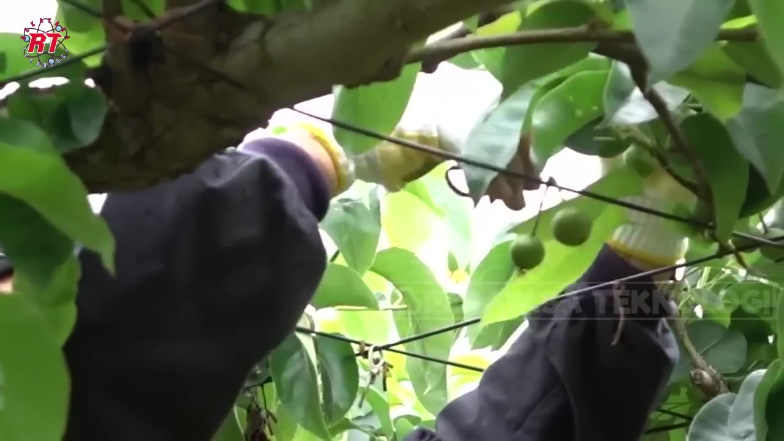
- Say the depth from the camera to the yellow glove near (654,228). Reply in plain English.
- That's 1172 millimeters.
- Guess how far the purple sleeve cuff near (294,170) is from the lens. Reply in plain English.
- That's 1155 millimeters.
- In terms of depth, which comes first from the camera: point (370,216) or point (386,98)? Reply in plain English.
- Point (386,98) is closest.
